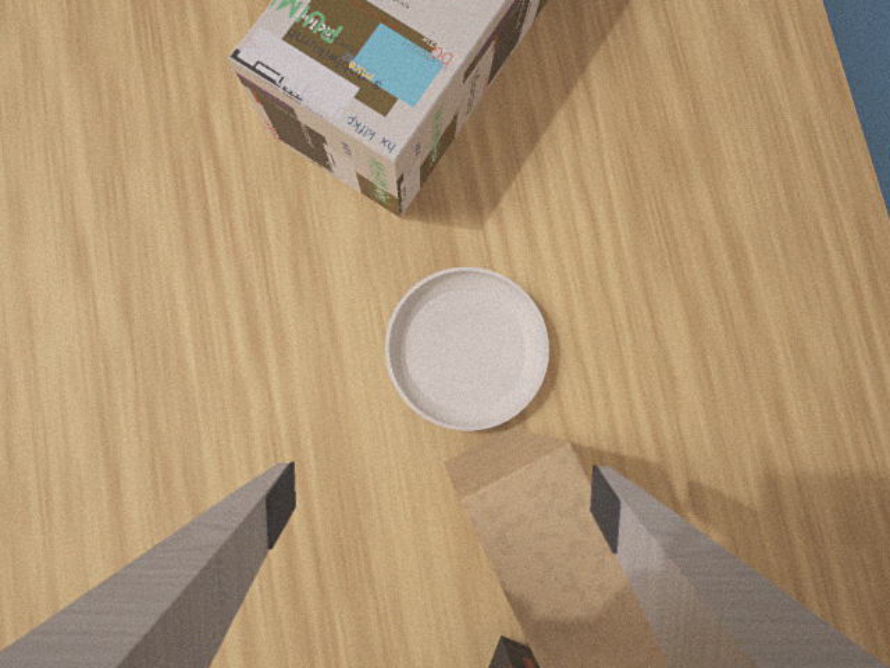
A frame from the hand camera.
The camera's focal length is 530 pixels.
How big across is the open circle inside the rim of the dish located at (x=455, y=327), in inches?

~3.1 inches.

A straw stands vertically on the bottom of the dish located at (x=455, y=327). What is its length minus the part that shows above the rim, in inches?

~0.4 inches.

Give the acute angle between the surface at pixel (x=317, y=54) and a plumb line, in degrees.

~90°.

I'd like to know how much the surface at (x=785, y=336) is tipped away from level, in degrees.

~0°.

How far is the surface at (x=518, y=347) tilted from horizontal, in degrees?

~1°.

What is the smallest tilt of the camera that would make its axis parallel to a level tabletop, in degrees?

~82°.

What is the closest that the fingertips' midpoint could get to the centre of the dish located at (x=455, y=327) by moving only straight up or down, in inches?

~2.2 inches.

